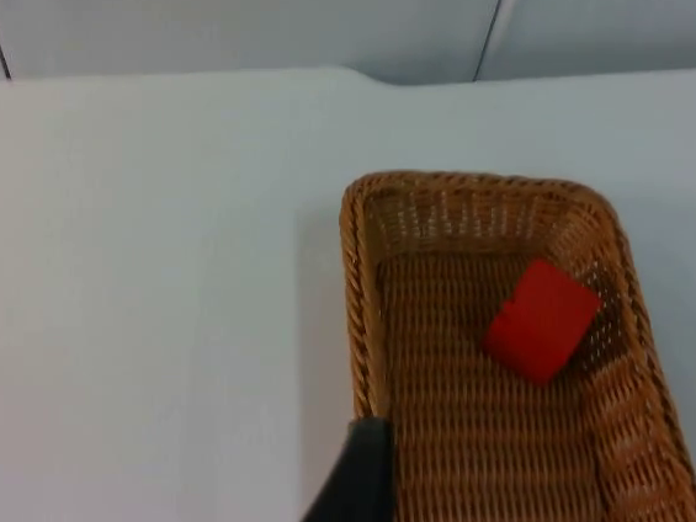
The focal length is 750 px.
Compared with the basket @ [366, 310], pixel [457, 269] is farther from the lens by 93 mm.
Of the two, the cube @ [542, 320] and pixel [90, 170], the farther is pixel [90, 170].
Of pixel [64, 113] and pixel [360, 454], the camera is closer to pixel [360, 454].
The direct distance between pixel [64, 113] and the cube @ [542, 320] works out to 392 mm.
